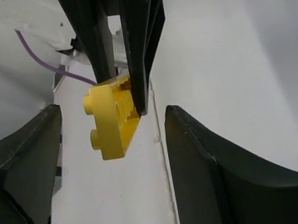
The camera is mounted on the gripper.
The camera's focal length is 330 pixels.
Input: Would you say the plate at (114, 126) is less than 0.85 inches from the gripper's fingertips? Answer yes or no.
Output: yes
